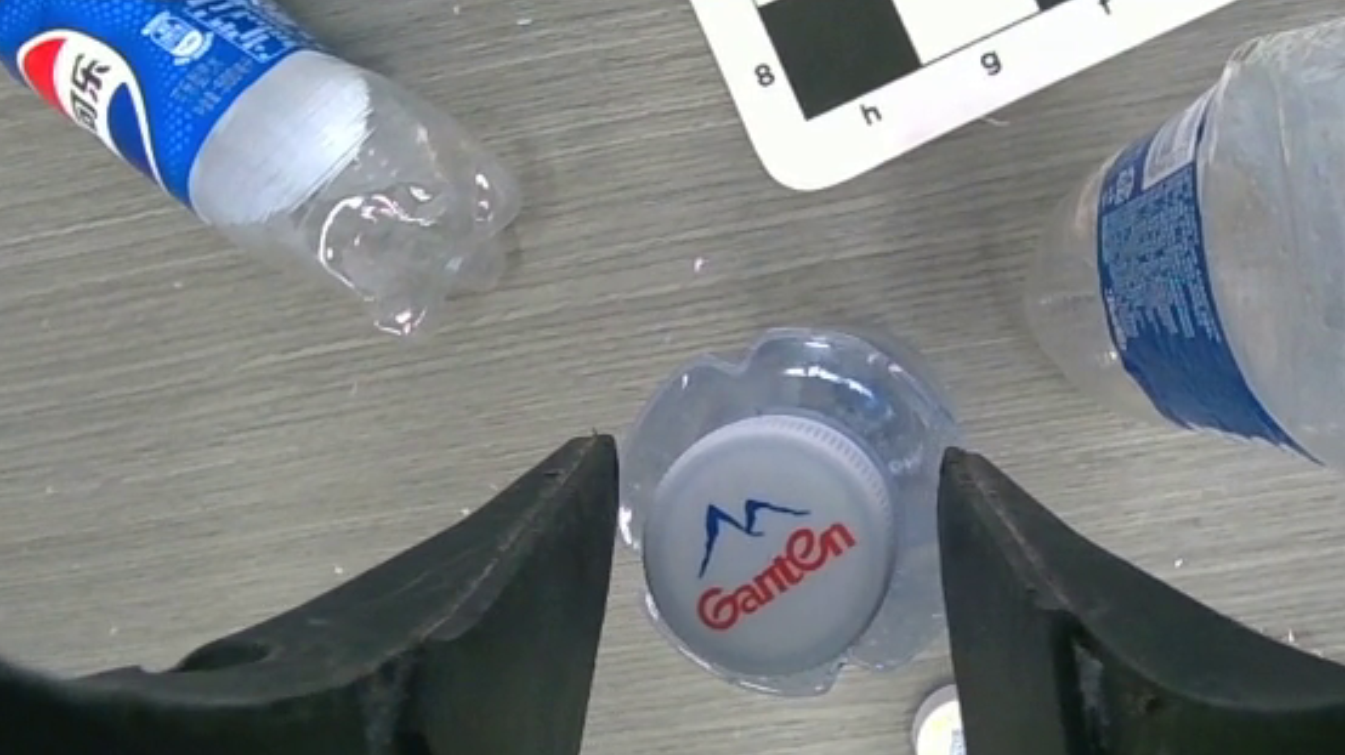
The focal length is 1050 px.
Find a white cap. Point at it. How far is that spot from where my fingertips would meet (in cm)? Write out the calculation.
Where the fingertips would meet: pixel (770, 474), depth ≈ 14.9 cm
White cap: pixel (768, 528), depth ≈ 13.4 cm
Forward = object depth - fingertip depth = 13.4 - 14.9 = -1.5 cm
Right of the fingertips ≈ 0.0 cm
Down from the fingertips ≈ 0.5 cm
Distance = √(forward² + right² + down²) = √((-1.5)² + 0.0² + 0.5²) = 1.6 cm
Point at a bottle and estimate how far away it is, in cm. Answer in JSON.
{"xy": [319, 163], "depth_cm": 26.3}
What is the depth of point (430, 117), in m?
0.275
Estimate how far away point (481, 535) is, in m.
0.107
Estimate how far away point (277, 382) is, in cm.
32.4
